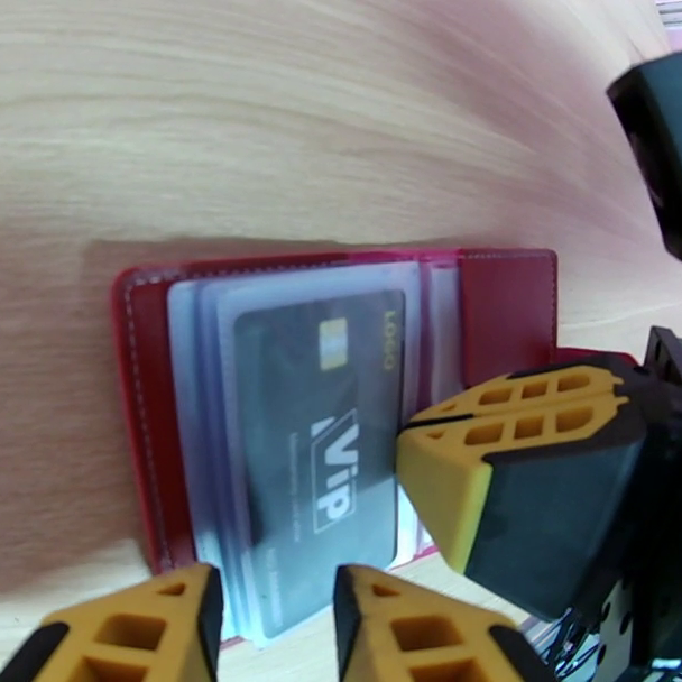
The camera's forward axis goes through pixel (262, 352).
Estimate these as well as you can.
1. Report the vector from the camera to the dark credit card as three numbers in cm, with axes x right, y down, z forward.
(1.0, 0.3, 10.7)
